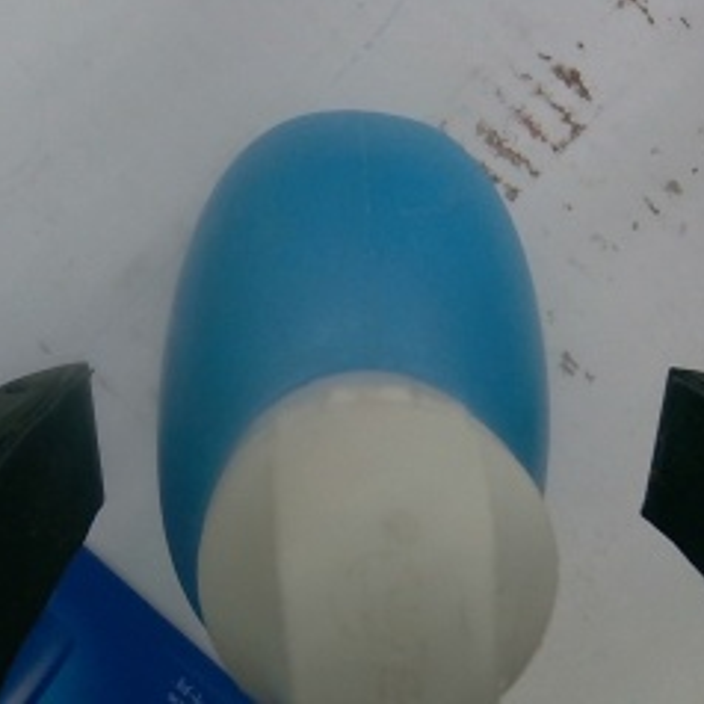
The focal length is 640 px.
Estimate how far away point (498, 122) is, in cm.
23.2
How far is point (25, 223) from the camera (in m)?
0.236
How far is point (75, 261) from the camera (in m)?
0.238
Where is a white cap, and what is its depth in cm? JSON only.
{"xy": [380, 548], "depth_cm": 5.0}
